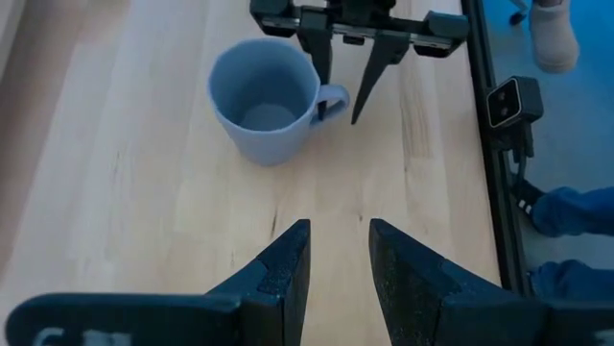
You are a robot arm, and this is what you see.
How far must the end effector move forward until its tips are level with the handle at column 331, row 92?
Roughly 0.189 m ahead of the tips.
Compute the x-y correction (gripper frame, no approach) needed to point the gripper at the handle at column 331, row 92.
Go 0.008 m right and 0.031 m up.
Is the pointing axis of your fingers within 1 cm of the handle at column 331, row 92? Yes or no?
no
